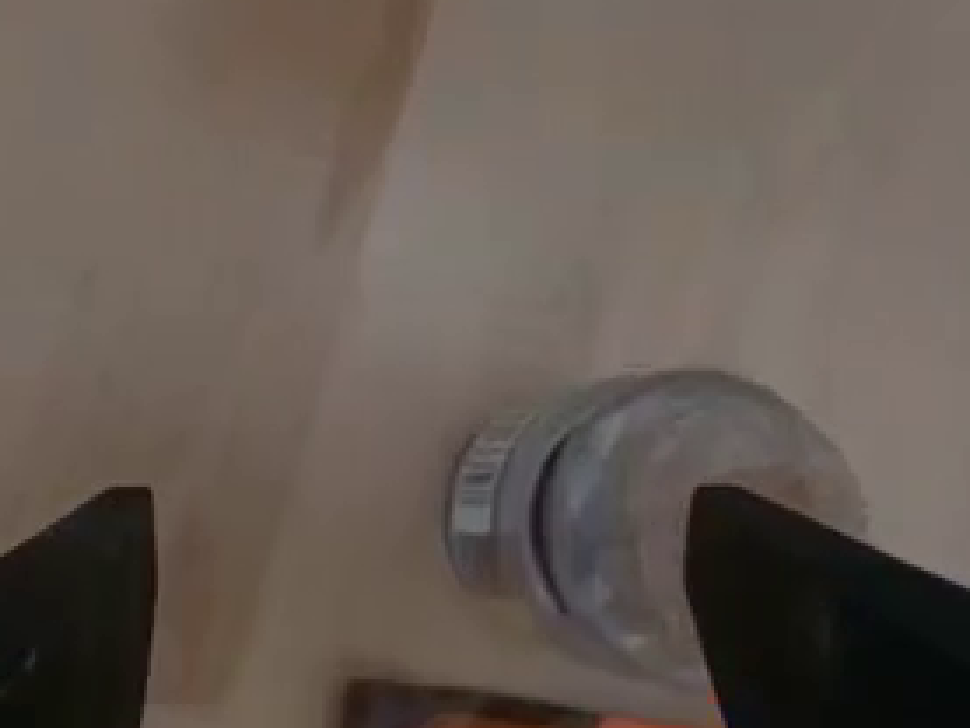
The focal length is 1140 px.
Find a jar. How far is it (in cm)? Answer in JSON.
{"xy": [618, 519], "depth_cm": 12.6}
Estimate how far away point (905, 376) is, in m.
0.195
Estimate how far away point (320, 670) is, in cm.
17.3
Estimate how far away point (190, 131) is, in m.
0.180
